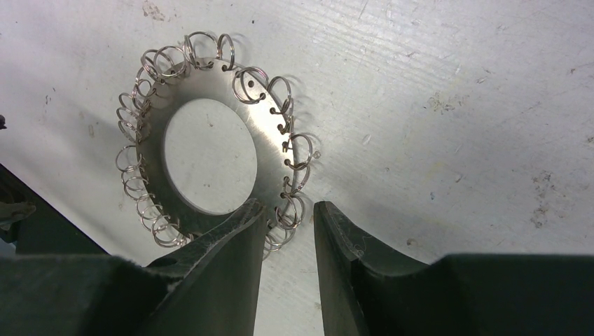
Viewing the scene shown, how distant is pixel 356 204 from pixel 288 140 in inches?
2.33

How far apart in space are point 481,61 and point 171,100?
0.656 ft

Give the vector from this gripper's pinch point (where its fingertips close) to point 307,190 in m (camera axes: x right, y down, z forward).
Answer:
(0.012, -0.003, 0.050)

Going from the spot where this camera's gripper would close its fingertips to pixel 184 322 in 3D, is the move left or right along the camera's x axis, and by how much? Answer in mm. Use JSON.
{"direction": "left", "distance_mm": 17}

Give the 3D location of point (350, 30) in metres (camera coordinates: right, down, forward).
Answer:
(0.031, -0.077, 0.170)

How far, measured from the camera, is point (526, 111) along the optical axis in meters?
0.147

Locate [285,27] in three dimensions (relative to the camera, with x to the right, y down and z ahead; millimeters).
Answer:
(-6, -85, 184)

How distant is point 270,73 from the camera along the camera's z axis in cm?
19.3

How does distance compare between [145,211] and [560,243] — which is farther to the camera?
[145,211]

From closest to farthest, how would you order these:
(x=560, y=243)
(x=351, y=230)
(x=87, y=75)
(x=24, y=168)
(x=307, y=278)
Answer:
1. (x=351, y=230)
2. (x=560, y=243)
3. (x=307, y=278)
4. (x=87, y=75)
5. (x=24, y=168)

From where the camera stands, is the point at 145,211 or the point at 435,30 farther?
the point at 145,211

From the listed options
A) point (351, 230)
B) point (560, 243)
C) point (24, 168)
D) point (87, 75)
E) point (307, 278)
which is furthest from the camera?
point (24, 168)

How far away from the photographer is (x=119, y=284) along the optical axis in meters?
0.036

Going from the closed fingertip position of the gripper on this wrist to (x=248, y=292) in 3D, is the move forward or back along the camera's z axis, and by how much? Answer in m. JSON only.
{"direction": "back", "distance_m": 0.044}

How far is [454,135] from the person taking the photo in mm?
161

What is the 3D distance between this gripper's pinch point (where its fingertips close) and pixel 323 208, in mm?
28

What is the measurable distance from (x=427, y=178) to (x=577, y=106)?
73 millimetres

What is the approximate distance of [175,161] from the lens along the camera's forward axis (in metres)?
0.237

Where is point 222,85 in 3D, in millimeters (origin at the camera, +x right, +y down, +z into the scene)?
(-49, -56, 208)

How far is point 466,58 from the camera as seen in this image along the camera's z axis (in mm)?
152

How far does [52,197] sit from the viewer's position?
0.311 m

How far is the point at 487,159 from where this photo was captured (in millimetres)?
157

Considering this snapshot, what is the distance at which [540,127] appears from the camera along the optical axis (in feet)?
0.478

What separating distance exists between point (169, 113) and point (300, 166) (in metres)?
0.112

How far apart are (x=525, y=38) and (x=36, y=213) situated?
1.469 ft

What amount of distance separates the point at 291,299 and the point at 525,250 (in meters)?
0.149

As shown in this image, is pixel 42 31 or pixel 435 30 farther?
pixel 42 31
